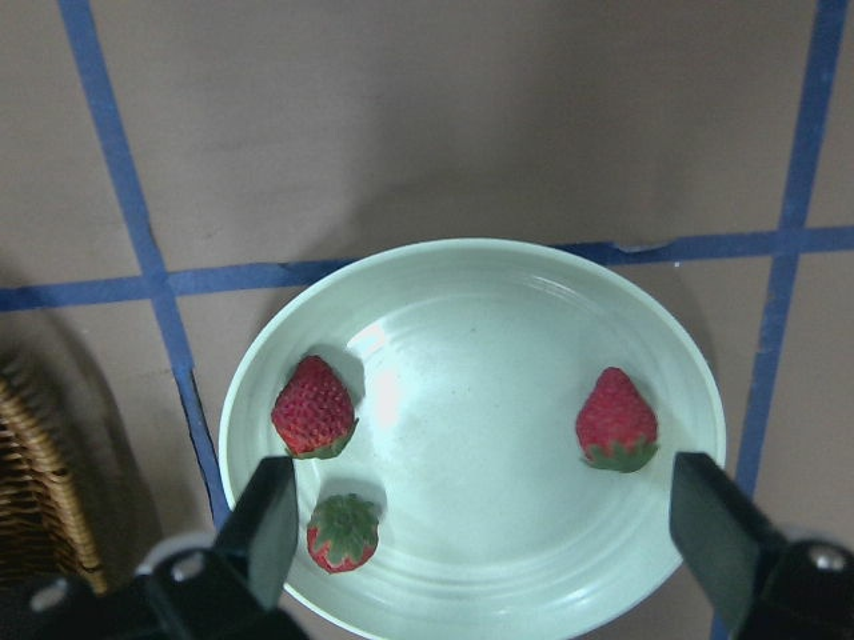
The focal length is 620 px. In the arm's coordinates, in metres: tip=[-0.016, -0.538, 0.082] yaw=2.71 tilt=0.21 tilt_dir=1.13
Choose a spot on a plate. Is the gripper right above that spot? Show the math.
Plate: at (470, 347)
Where the gripper would land: (472, 330)
Gap right in the image ≈ -0.001 m
Gap up in the image ≈ -0.007 m
Image right, in the arm's axes = (cos(yaw), sin(yaw)) = (cos(2.71), sin(2.71)) = (-0.908, 0.418)
Image up, in the arm's axes = (-sin(yaw), cos(yaw)) = (-0.418, -0.908)
Move = gap right * image right + gap up * image up = -0.001 * (-0.908, 0.418) + (-0.007) * (-0.418, -0.908) = (0.004, 0.006) m
New position = tip + move = (-0.016, -0.538) + (0.004, 0.006) = (-0.012, -0.532) m
Distance to move = sqrt(0.004^2 + 0.006^2) = 0.007 m
Lined up (within 0.02 m)? 0.007 < 0.02, so yes
